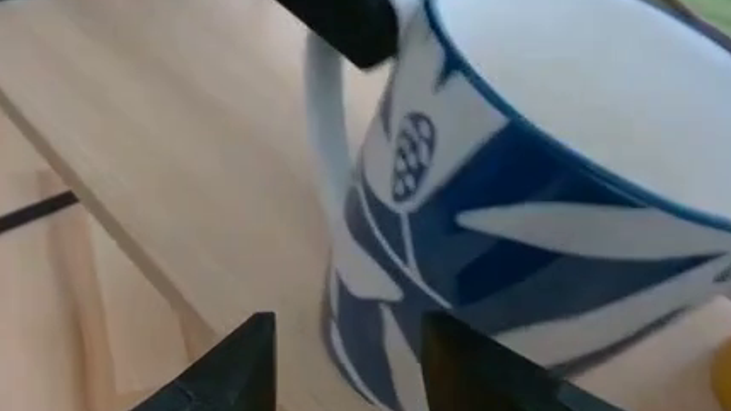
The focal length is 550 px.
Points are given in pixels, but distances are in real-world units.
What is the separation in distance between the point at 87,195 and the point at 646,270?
17.6 cm

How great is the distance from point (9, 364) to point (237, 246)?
0.177m

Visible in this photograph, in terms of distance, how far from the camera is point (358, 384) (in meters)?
0.162

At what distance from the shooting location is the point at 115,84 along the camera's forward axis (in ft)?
0.753

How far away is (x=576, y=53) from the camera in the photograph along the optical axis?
0.141 meters

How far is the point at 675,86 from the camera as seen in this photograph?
0.138 m

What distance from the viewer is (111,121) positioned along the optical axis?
214mm

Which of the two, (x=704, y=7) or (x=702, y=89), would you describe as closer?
(x=702, y=89)

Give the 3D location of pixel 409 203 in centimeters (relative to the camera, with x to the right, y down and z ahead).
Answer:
(0.8, 0.0, 11.2)

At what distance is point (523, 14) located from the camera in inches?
5.37

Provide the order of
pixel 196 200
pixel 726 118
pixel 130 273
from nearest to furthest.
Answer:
pixel 726 118
pixel 196 200
pixel 130 273

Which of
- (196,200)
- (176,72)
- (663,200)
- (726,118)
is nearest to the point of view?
(663,200)

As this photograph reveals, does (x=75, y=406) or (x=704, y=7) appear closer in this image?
(x=704, y=7)

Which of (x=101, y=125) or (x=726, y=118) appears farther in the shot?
(x=101, y=125)

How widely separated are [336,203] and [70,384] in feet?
0.724

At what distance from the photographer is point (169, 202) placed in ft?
0.642

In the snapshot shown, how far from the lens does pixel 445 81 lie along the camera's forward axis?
9.8 centimetres

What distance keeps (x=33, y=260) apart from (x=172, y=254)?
19.3cm

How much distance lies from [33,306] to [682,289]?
0.318m

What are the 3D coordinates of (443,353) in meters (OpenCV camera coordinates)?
(0.013, 0.025, 0.093)

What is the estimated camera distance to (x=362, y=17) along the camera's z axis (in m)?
0.131

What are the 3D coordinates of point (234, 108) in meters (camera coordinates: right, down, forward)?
(-0.059, -0.043, 0.245)

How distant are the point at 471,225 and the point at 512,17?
0.060 m
